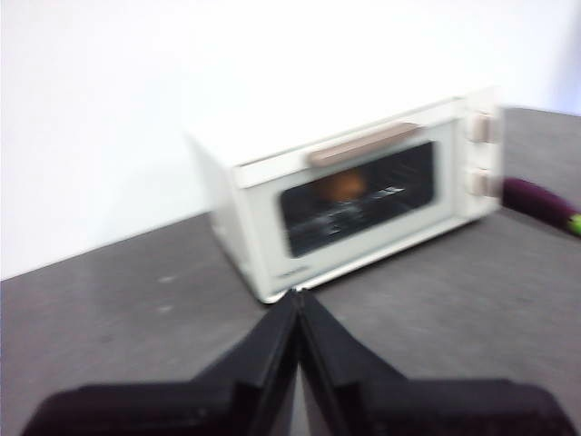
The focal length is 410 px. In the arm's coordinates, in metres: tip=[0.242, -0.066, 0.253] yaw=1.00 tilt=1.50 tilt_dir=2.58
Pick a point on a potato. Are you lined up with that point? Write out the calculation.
Potato: at (340, 186)
Spot straight below the gripper: below the image
Gap right in the image ≈ 0.034 m
Gap up in the image ≈ 0.334 m
Image right, in the arm's axes = (cos(yaw), sin(yaw)) = (cos(1.00), sin(1.00)) = (0.540, 0.841)
Image up, in the arm's axes = (-sin(yaw), cos(yaw)) = (-0.841, 0.540)
Move = gap right × image right + gap up × image up = 0.034 × (0.540, 0.841) + 0.334 × (-0.841, 0.540) = (-0.263, 0.209) m
Target = tip + move = (0.242, -0.066) + (-0.263, 0.209) = (-0.021, 0.143) m
Length of the move = √((-0.263)² + 0.209²) = 0.336 m
Lined up (within 0.02 m)? 0.336 ≥ 0.02, so no
